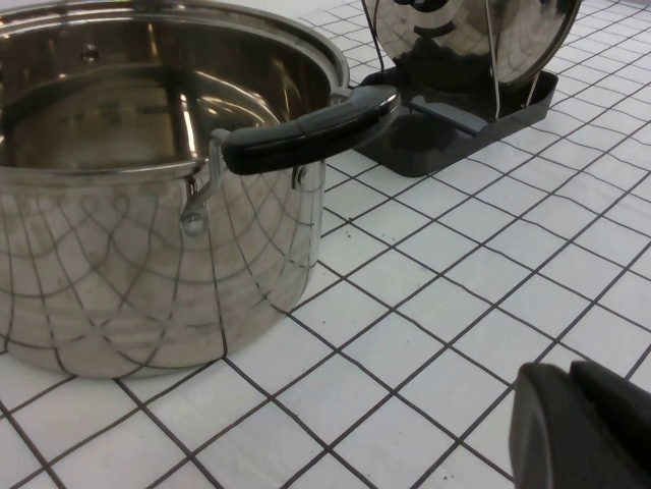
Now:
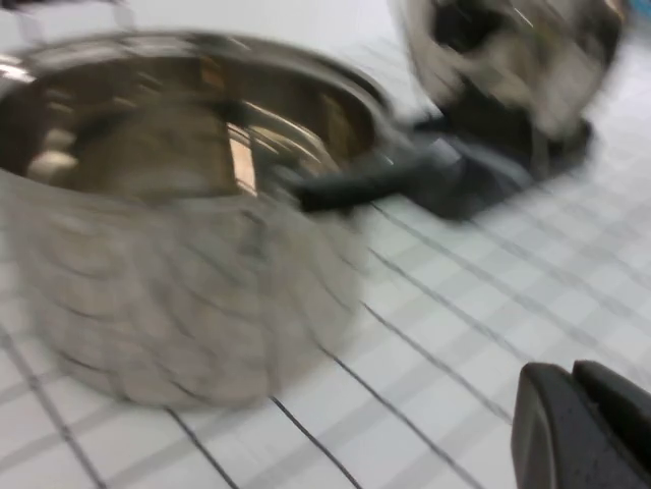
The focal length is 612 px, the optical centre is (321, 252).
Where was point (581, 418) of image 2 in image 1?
on the gripper
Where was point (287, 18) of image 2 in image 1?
out of view
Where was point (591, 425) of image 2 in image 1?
on the gripper
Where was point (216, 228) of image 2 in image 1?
[152, 194]
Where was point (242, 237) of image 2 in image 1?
[182, 202]
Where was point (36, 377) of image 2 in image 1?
out of view
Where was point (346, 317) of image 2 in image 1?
[305, 278]
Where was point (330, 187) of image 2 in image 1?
[263, 141]
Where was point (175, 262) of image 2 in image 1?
[113, 233]
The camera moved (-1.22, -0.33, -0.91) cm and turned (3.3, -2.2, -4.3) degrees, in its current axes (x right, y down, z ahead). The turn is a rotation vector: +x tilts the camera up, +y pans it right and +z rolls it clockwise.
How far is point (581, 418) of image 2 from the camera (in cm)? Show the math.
Same point in image 1: it moves with the camera, so can't triangulate
Depth by eye ≈ 8.9 cm
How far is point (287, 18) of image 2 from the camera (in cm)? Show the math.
Same point in image 1: out of view, so can't triangulate
Depth by eye ≈ 74.9 cm
